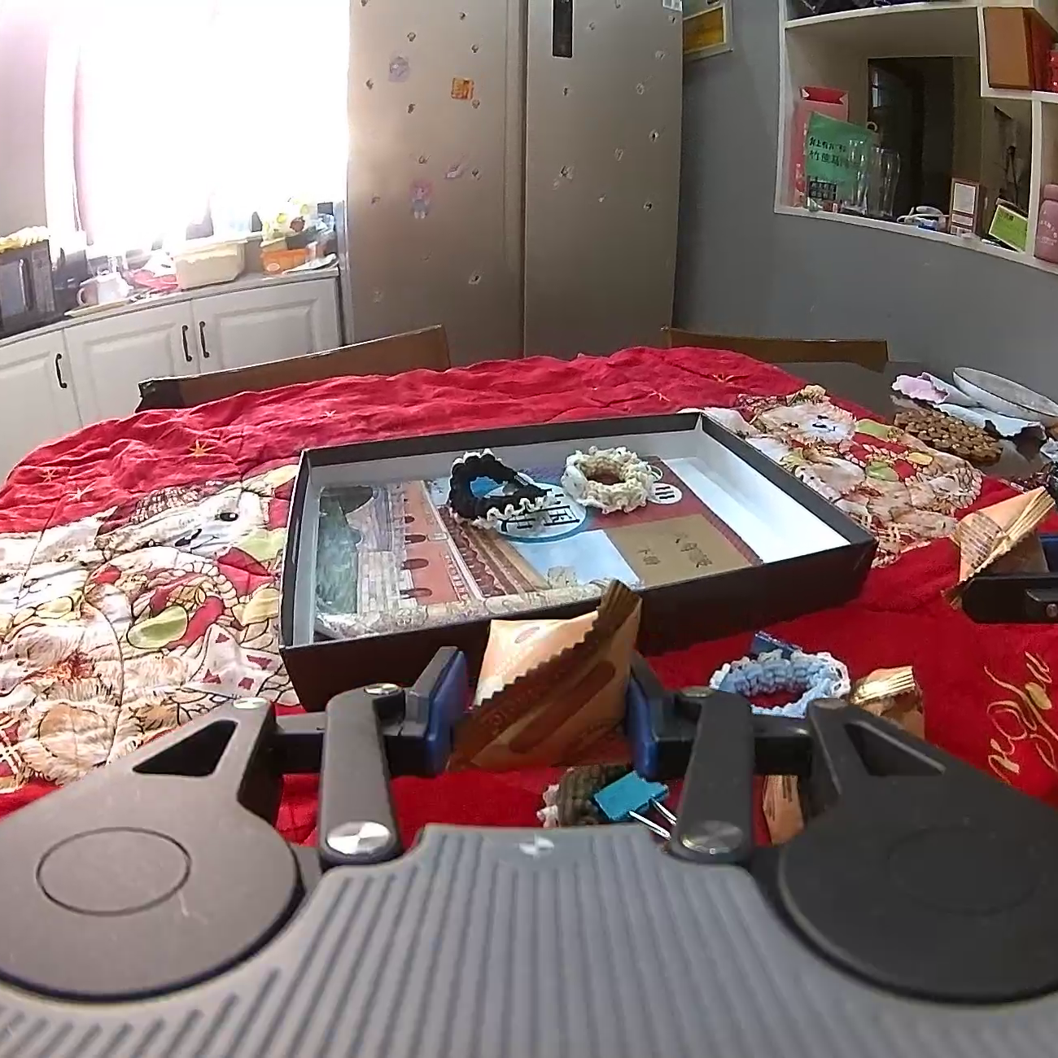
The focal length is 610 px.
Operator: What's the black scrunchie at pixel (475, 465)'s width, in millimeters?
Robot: 56mm.
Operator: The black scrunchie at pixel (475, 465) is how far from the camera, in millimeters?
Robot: 401mm.
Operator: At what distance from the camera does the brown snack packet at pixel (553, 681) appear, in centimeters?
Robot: 12.1cm.
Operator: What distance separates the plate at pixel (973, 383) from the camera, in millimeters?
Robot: 716mm.
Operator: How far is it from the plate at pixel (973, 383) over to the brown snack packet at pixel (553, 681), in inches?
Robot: 35.6in.
